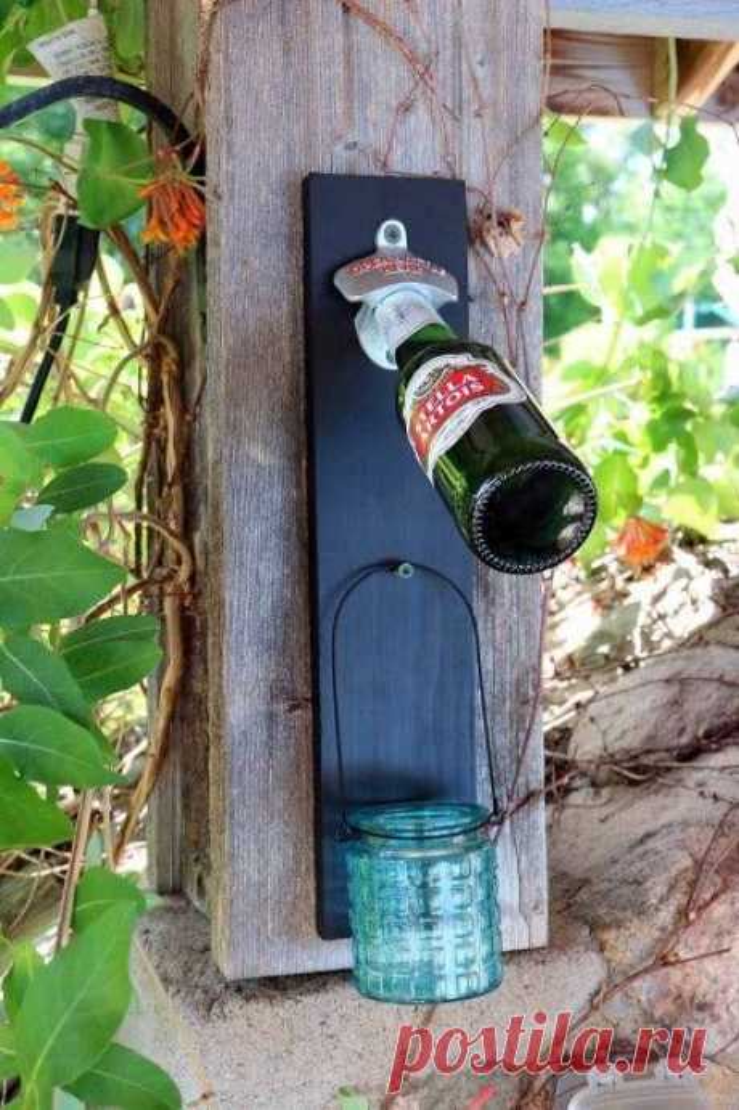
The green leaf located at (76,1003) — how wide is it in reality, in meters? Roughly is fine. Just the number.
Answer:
0.04
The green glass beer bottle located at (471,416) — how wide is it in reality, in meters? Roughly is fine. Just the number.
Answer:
0.06
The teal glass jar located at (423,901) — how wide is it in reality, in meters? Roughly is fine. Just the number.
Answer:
0.08
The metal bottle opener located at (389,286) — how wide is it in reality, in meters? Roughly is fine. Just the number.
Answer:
0.07
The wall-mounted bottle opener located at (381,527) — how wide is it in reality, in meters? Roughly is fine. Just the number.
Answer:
0.08
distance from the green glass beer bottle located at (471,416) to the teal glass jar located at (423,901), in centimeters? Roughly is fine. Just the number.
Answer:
25
